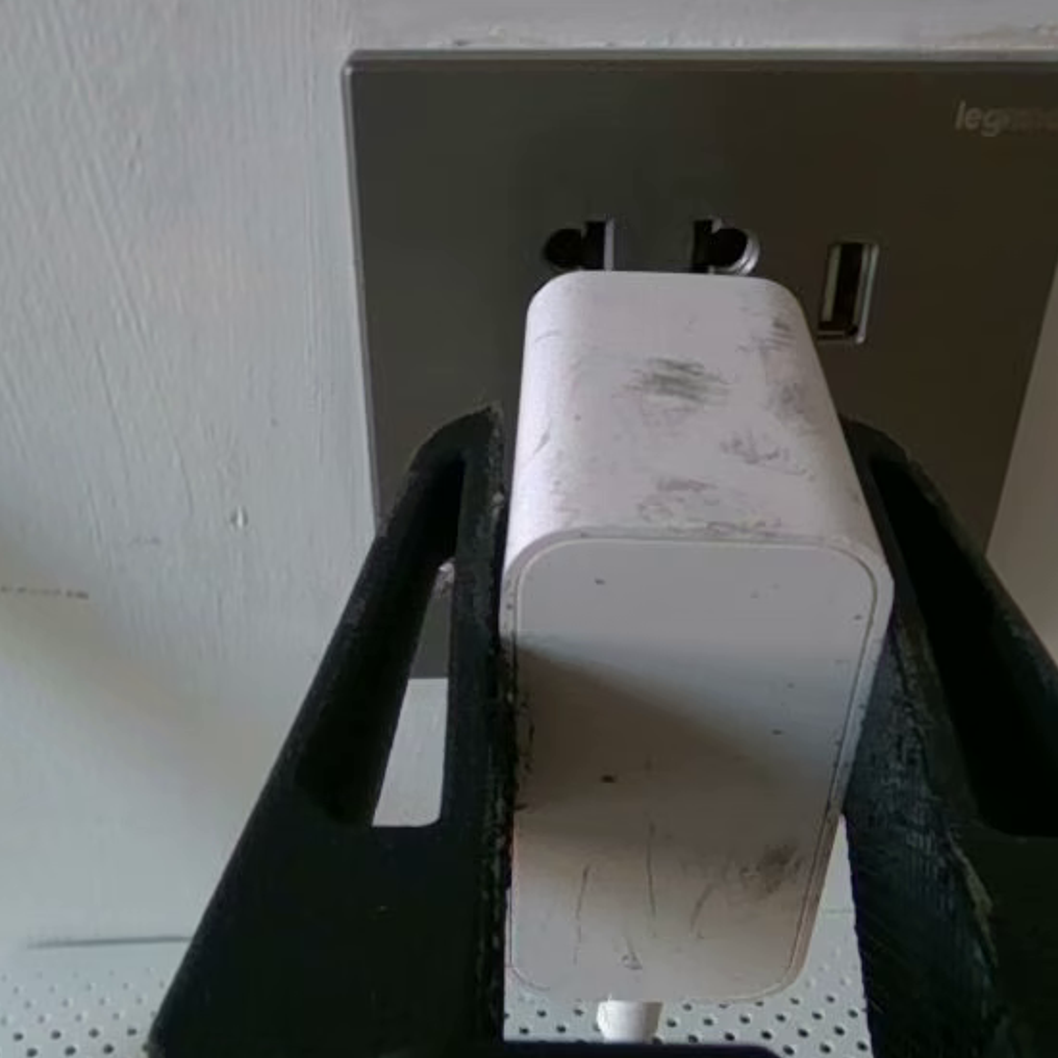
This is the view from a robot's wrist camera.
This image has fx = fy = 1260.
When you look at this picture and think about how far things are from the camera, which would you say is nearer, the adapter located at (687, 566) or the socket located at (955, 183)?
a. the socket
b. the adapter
b
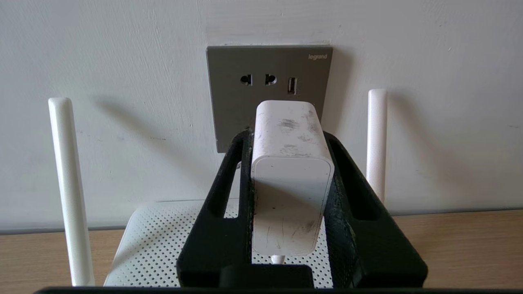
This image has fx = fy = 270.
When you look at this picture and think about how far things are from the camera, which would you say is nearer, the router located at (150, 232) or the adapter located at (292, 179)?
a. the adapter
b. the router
a
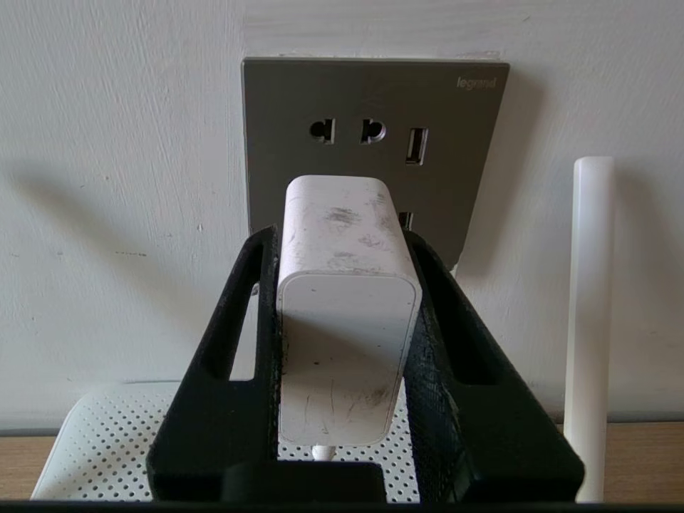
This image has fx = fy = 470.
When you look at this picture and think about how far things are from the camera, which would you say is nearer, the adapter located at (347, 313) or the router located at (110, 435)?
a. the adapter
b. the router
a
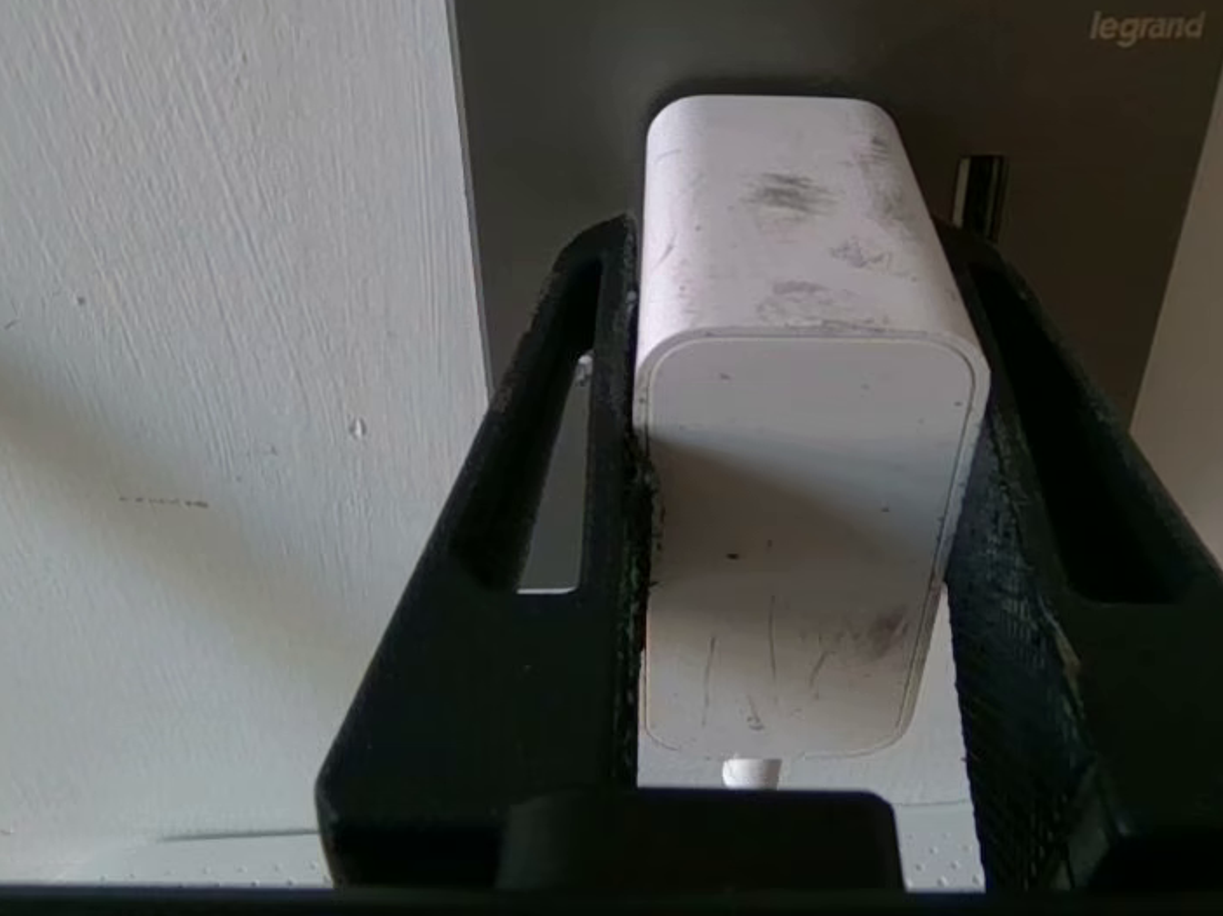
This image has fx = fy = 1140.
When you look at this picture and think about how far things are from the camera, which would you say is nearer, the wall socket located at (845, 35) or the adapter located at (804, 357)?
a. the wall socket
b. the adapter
b
